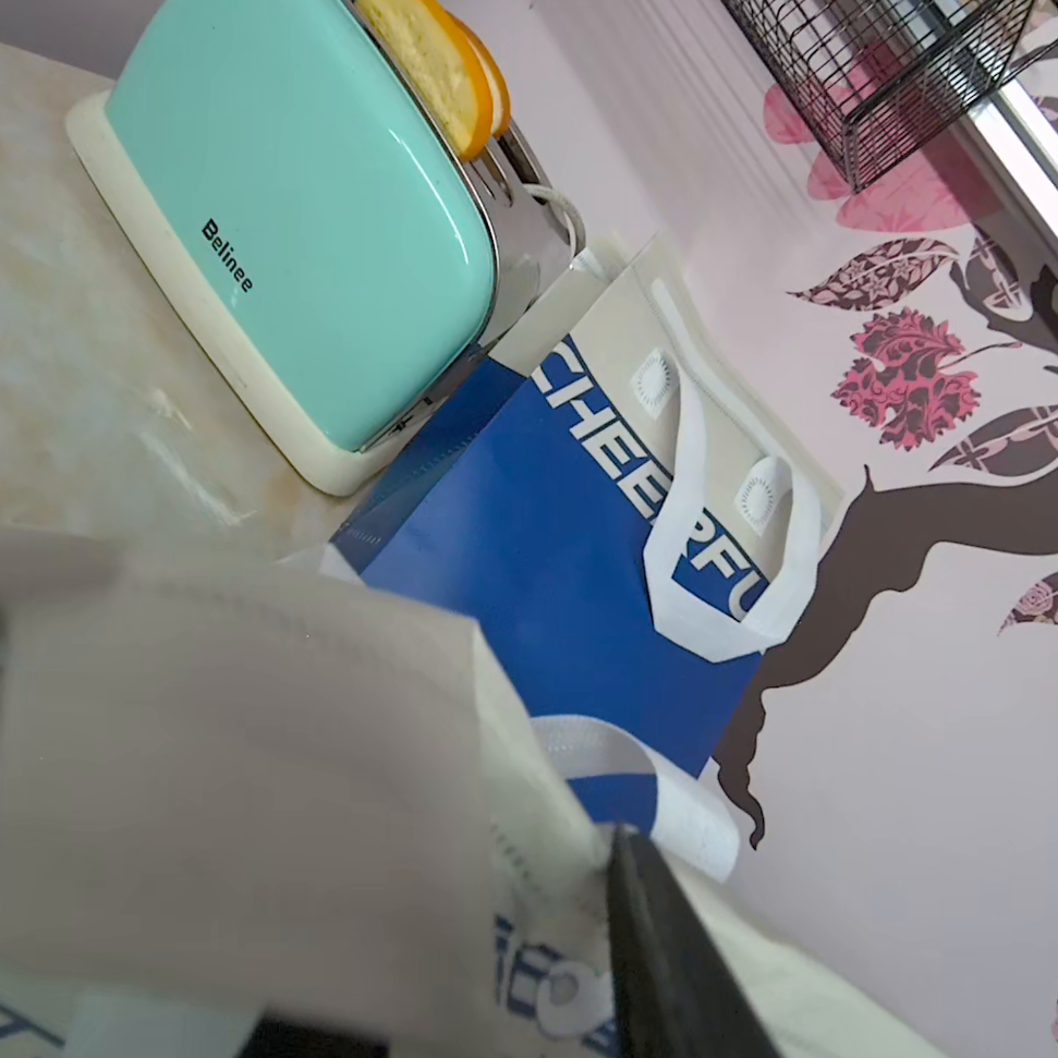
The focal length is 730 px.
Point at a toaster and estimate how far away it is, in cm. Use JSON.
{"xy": [345, 258], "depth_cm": 39.9}
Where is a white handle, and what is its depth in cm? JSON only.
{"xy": [694, 627], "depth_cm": 35.6}
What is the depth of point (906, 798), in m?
0.517
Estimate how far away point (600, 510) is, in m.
0.349
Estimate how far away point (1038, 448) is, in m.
0.456
